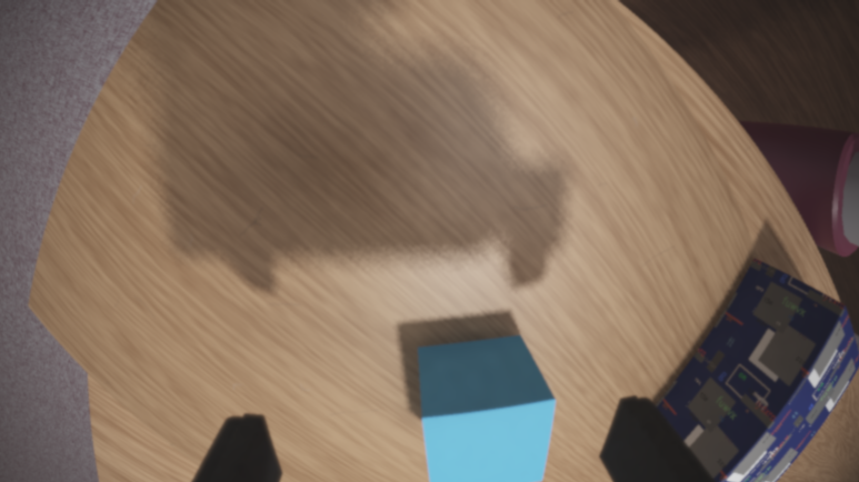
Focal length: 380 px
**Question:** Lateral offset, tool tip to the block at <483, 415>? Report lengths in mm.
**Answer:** right 16mm

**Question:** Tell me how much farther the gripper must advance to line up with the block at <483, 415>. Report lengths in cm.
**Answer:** approximately 3.0cm

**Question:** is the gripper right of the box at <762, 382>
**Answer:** no

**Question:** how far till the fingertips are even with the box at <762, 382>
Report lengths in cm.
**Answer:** approximately 2.5cm

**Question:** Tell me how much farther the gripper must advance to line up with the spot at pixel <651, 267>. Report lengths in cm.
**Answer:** approximately 7.7cm

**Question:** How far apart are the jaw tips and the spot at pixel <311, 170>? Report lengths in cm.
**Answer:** approximately 11.0cm

